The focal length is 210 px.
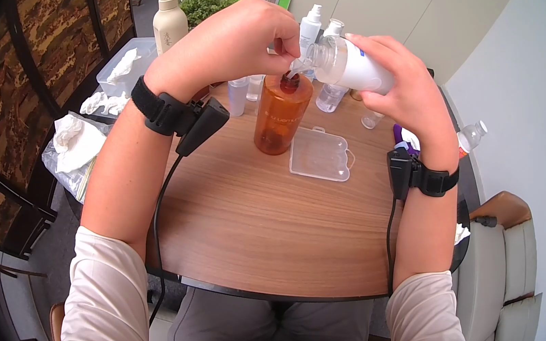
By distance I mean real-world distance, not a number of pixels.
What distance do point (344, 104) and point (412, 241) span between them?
355mm

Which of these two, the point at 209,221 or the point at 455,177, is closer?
the point at 455,177

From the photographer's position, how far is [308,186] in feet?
1.179

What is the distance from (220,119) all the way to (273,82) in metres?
0.097

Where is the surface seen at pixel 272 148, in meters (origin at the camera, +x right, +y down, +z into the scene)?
(-0.001, -0.038, 0.371)

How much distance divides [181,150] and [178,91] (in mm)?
81

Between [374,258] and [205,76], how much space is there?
1.225 ft

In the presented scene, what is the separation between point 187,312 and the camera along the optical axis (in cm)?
34.1

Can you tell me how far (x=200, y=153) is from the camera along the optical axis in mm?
357

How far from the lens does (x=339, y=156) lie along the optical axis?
38.5cm

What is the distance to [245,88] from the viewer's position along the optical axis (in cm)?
34.6

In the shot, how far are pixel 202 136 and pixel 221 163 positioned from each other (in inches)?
5.26

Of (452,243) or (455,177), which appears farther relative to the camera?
(452,243)

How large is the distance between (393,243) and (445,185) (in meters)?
0.146

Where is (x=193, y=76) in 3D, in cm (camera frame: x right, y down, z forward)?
(-6.9, -7.9, 15.9)

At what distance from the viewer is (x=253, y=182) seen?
346 millimetres

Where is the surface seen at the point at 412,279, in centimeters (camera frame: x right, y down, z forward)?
(21.3, 17.2, 24.2)

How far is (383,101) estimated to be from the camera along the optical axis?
0.719 ft

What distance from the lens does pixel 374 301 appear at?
418mm

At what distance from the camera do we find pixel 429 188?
20.8 cm
